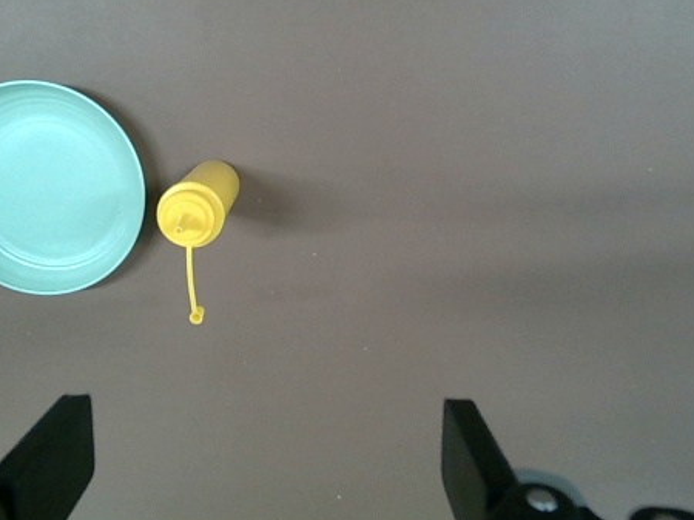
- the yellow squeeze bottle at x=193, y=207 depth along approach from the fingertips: 25.0 centimetres.
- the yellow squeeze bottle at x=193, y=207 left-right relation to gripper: Left.
